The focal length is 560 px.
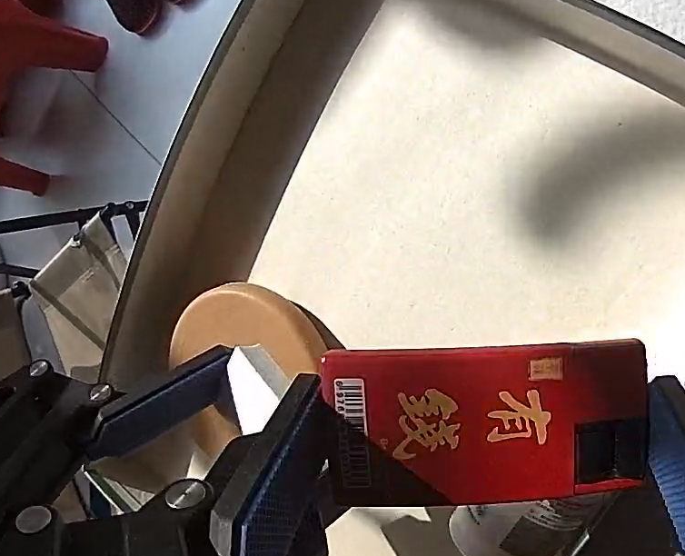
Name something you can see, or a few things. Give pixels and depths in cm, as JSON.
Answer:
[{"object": "white block", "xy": [260, 381], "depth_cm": 16.6}, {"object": "shallow white-lined tray", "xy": [210, 108], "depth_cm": 22.2}, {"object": "brown round disc", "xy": [246, 322], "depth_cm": 22.4}]

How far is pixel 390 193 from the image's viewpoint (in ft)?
0.69

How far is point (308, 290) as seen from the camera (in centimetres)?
23.0

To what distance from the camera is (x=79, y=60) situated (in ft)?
3.45

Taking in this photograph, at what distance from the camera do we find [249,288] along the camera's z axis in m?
0.23

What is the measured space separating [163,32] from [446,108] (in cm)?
98.5

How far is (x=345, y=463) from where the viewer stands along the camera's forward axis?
113mm

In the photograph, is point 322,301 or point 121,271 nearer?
point 322,301

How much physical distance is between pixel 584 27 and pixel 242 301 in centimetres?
16.4

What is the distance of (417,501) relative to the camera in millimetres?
109

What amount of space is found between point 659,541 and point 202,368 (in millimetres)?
181

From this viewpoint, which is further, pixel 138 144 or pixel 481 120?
pixel 138 144

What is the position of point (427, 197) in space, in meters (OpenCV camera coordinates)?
(0.031, -0.030, 0.204)

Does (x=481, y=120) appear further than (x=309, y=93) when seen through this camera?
No

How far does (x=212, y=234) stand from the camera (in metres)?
0.25

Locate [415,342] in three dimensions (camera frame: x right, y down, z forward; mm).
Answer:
(27, 24, 210)

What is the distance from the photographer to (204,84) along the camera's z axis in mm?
212

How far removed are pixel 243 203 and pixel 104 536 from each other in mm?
178
